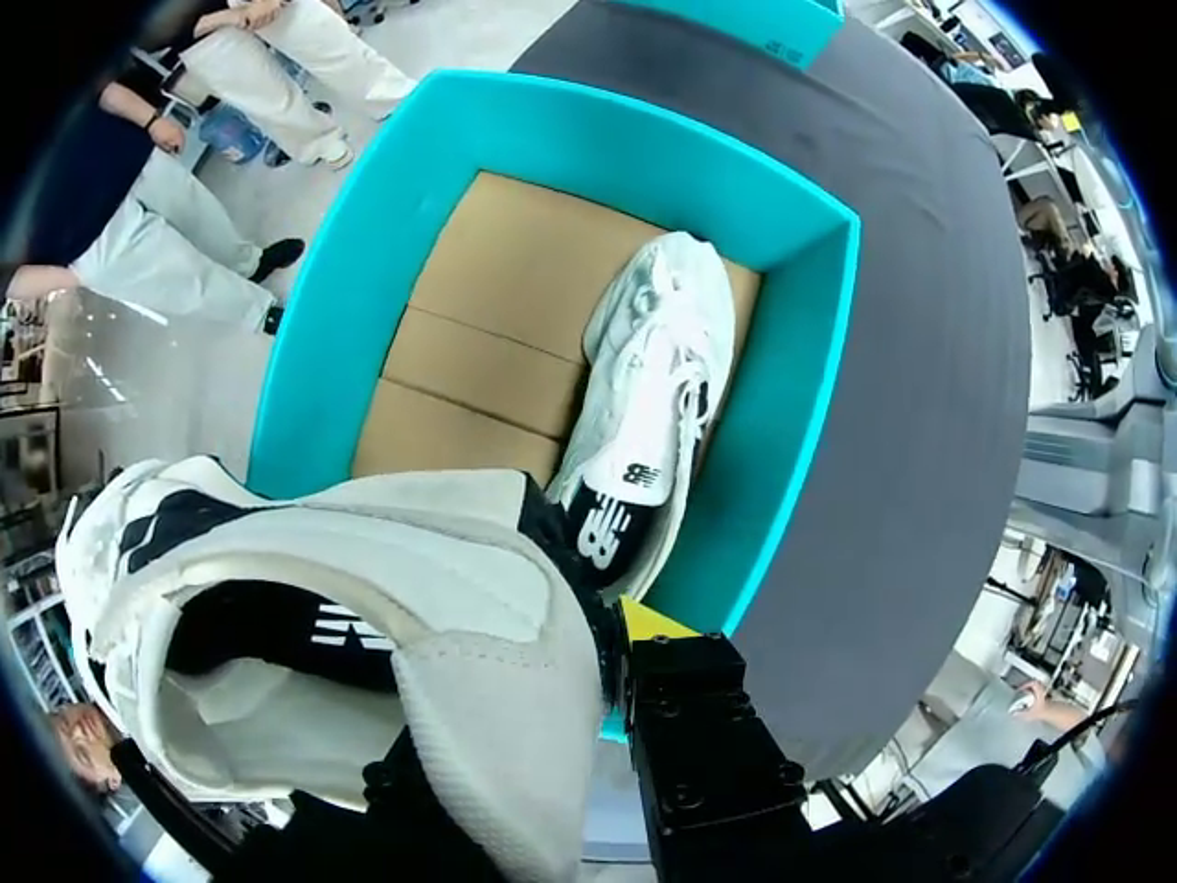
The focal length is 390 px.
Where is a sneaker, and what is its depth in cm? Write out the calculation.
Position in the image: (659, 335)
Opposite edges: (588, 393), (703, 431)
Size in the image = √((703 − 588)² + (431 − 393)²) = 121 px
Actual size ≈ 7.1 cm
Depth = focal length × actual size / size in the image = 390 × 7.1 / 121 = 22.9 cm
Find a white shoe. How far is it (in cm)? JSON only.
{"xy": [423, 552], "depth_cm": 7.9}
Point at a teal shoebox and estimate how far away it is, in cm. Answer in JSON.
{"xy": [607, 148], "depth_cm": 20.7}
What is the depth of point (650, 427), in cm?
21.7
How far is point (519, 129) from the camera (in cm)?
20.6
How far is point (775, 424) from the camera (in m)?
0.219
